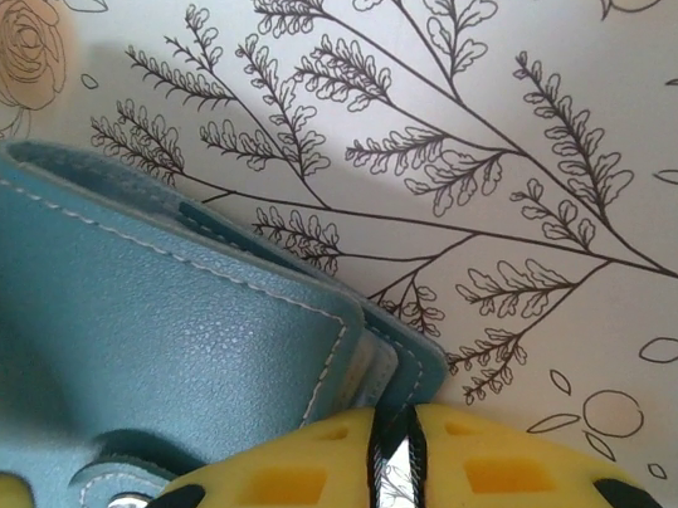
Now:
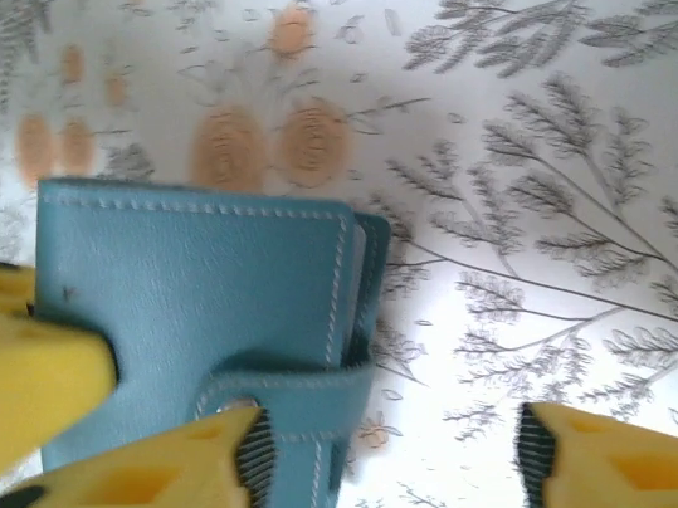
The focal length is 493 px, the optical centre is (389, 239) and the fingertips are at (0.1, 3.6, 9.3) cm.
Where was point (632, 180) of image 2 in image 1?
[469, 32]
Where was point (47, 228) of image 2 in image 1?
out of view
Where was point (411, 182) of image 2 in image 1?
[166, 82]
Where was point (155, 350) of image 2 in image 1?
out of view
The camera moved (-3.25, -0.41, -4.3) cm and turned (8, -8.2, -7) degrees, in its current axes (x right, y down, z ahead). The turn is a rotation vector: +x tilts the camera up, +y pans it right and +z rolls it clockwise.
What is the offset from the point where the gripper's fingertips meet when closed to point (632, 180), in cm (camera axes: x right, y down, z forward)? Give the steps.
Match in image 1: (469, 32)
Lens distortion: small
Corrected for the turn = (469, 32) rotated by (-8, 8.2, 7) degrees = (559, 118)
Shift in x = 559 - 632 = -73 px
Pixels from centre = 559 - 389 = 170 px
Depth = (focal length * move right - pixels from centre * move ahead) / shift = (493 * (-3.25) - 170 * (-4.3)) / (-73) = (-1602.25 - (-731)) / (-73) = -871.25 / (-73) = 11.9 cm
Right of the camera = (x - centre x) * depth / focal length = (632 - 389) * 11.9 / 493 = 5.9 cm
Down from the camera = (y - centre y) * depth / focal length = (180 - 239) * 11.9 / 493 = -1.4 cm
From the fingertips = (right, down, depth) - fingertips = (5.9, -1.4, 11.9) - (0.1, 3.6, 9.3) = (5.8, -5.0, 2.6) cm
Would the fingertips close on that exact spot? no
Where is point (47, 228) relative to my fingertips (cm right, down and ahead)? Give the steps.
Match in image 1: out of view, so can't triangulate
Depth: about 10.1 cm
Right of the camera = (x - centre x) * depth / focal length = (47 - 389) * 10.1 / 493 = -7.0 cm
Down from the camera = (y - centre y) * depth / focal length = (228 - 239) * 10.1 / 493 = -0.2 cm
From the fingertips = (right, down, depth) - fingertips = (-7.0, -0.2, 10.1) - (0.1, 3.6, 9.3) = (-7.1, -3.8, 0.8) cm
Would the fingertips close on that exact spot? no
